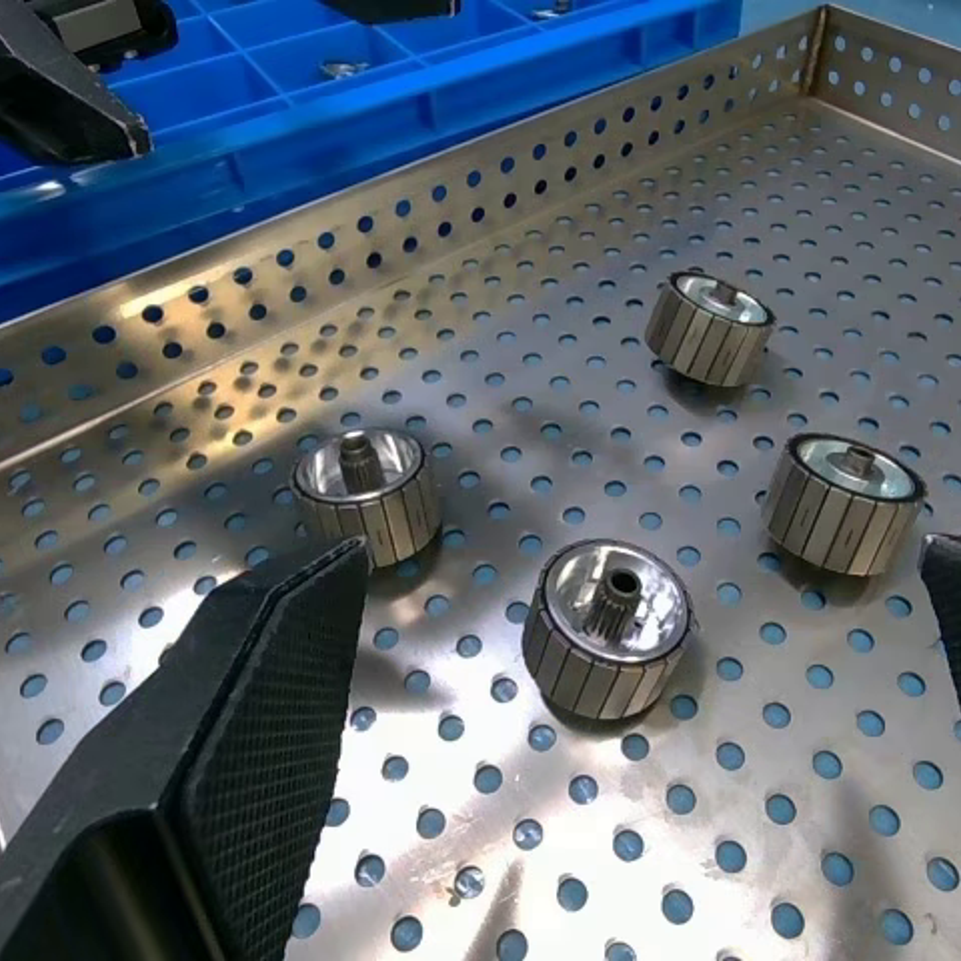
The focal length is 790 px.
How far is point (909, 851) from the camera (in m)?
0.162
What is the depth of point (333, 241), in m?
0.274
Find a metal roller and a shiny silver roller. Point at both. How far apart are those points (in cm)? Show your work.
Metal roller: pixel (709, 329), depth ~ 23.4 cm
Shiny silver roller: pixel (841, 505), depth ~ 18.5 cm
Offset in the image plane ~ 5.5 cm
Depth offset = 23.4 - 18.5 = 4.9 cm
Distance = sqrt(offset in the image plane**2 + depth offset**2) = sqrt(5.5**2 + 4.9**2) = 7.4 cm
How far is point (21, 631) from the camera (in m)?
0.201
